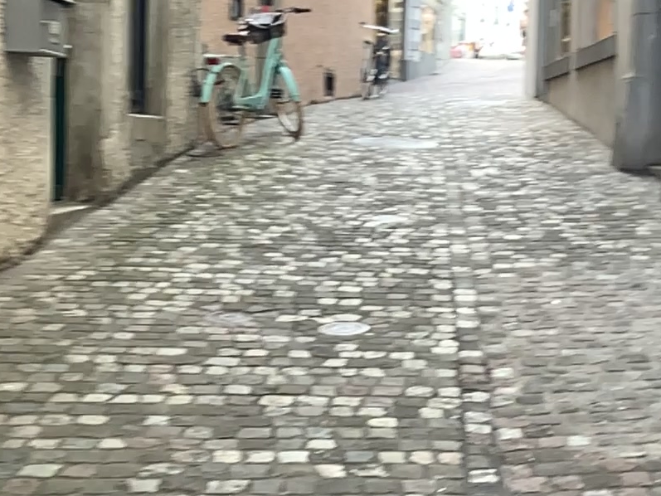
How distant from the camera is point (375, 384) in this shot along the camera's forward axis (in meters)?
4.44

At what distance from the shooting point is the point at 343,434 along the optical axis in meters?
3.98

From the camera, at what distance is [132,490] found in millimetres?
3562

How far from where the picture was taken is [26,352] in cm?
478

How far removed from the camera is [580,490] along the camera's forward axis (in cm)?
351

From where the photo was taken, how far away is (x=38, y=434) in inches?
157
